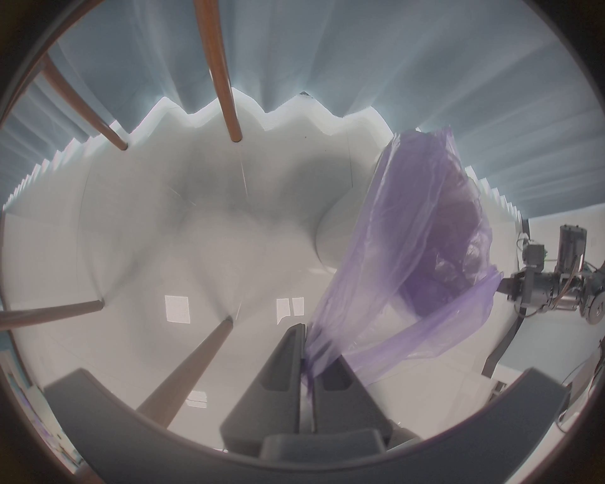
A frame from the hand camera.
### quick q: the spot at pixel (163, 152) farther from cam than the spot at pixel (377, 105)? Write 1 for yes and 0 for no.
0

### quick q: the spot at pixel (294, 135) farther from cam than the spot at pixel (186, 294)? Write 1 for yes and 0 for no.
1

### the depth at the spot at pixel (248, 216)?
0.357 m

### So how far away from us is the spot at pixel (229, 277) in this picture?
0.336 m

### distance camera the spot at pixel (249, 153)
0.371 m

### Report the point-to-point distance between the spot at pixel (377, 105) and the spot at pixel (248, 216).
0.519 m

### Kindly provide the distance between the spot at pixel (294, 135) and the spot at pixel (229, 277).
0.400 m

